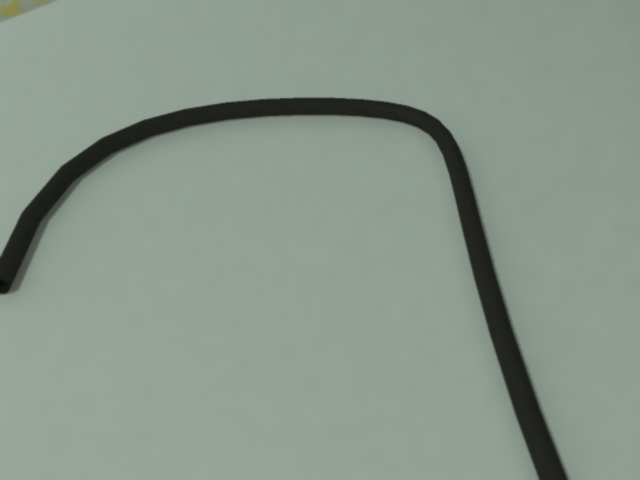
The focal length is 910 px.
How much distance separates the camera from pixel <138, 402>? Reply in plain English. Somewhere near 0.236 meters.
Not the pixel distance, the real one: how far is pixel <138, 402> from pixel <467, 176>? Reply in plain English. ~0.133 meters
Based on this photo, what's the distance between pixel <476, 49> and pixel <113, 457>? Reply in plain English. I'd say 0.236 meters.
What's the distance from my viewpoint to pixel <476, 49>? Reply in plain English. Roughly 0.379 meters from the viewpoint.
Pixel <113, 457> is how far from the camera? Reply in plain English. 0.223 meters from the camera.
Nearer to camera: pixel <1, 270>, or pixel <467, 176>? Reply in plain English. Pixel <1, 270> is in front.
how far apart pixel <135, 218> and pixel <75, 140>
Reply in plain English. Somewhere around 0.051 meters.
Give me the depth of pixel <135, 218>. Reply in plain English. Roughly 0.291 meters from the viewpoint.
